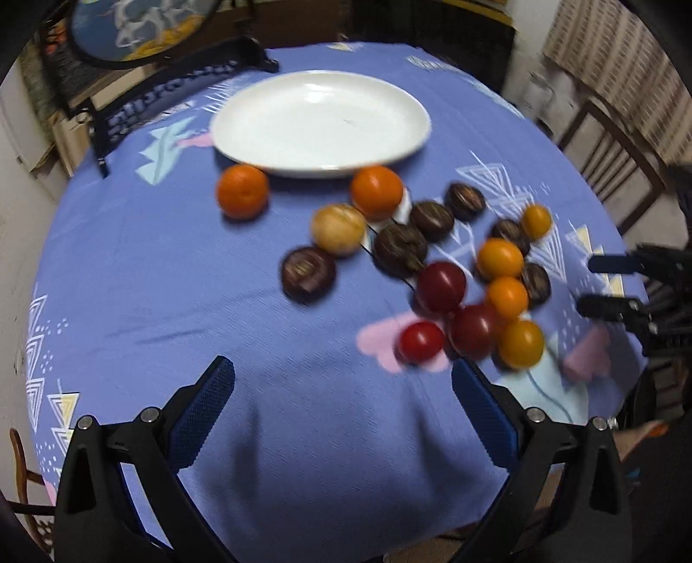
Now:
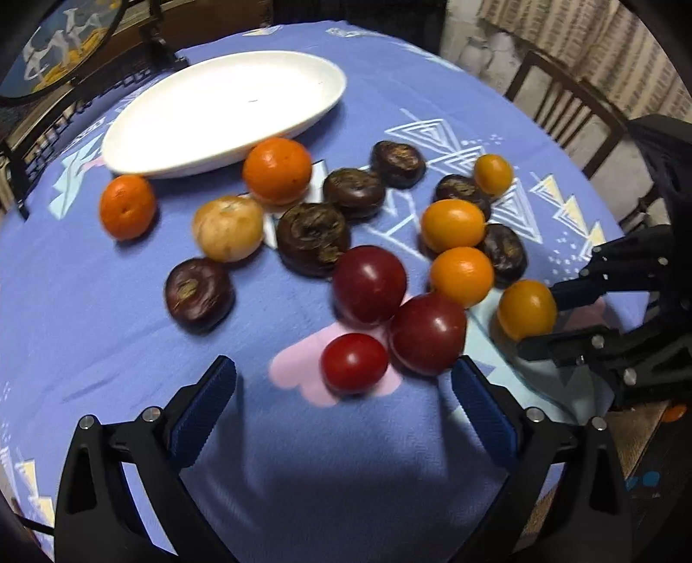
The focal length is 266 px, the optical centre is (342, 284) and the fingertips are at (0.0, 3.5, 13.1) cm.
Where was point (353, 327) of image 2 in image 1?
[425, 317]
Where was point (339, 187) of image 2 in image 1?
[424, 215]
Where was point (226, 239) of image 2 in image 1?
[342, 237]
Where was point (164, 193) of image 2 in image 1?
[272, 187]
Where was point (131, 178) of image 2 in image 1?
[251, 169]
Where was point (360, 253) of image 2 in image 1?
[441, 267]
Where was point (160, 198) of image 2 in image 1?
[270, 190]
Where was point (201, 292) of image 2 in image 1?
[314, 272]
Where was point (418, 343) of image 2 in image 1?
[469, 337]
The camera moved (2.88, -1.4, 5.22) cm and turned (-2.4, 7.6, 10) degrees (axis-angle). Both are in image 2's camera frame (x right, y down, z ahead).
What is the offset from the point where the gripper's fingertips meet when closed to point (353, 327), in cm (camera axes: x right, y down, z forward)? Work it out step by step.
Same point in image 1: (425, 317)
Lens distortion: too large to triangulate
Estimated depth ~ 13.9 cm
Right of the camera = (x - centre x) * depth / focal length = (353 - 342) * 13.9 / 266 = 0.6 cm
Down from the camera = (y - centre y) * depth / focal length = (327 - 284) * 13.9 / 266 = 2.2 cm
From the fingertips = (right, down, depth) - fingertips = (0.6, 2.2, 13.9) - (0.0, 3.5, 13.1) = (0.6, -1.3, 0.8) cm
Would closing now pinch that exact spot? maybe
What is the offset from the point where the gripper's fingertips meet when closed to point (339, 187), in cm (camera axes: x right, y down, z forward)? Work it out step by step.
Same point in image 1: (424, 215)
Lens distortion: too large to triangulate
Estimated depth ~ 15.4 cm
Right of the camera ~ -0.1 cm
Down from the camera ~ -5.9 cm
From the fingertips = (right, down, depth) - fingertips = (-0.1, -5.9, 15.4) - (0.0, 3.5, 13.1) = (-0.1, -9.4, 2.3) cm
Would closing now pinch that exact spot? no
